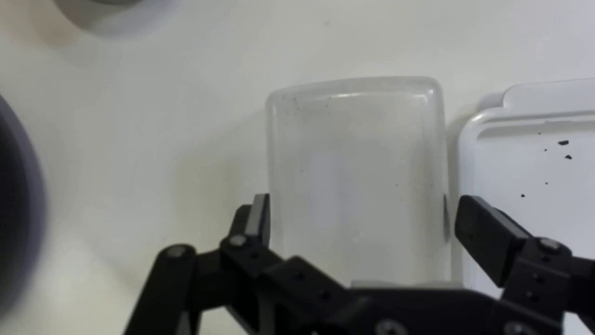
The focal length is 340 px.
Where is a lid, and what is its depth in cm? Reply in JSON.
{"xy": [353, 172], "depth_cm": 20.8}
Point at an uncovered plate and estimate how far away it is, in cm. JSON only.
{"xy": [506, 153], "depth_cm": 19.2}
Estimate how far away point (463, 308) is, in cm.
9.0
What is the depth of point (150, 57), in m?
0.231
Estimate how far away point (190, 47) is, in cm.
22.6
